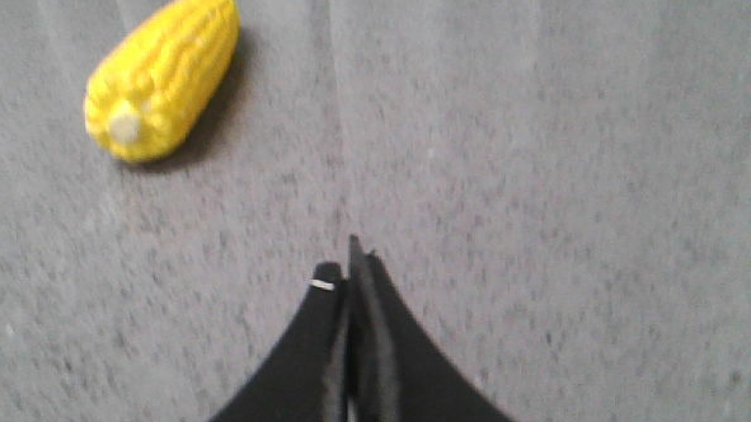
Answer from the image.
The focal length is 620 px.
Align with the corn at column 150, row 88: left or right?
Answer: Should be left.
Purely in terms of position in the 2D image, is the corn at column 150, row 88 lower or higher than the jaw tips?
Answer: The corn at column 150, row 88 is higher in the 2D image.
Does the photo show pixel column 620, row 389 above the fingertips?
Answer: No.
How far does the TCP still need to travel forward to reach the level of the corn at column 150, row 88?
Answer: About 168 mm.
